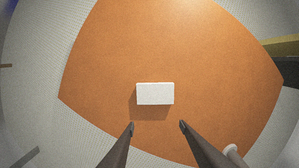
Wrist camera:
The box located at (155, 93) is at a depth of 345 mm.
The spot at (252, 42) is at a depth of 326 mm.
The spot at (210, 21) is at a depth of 330 mm.
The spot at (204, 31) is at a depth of 337 mm.
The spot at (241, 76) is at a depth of 351 mm.
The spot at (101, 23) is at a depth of 349 mm.
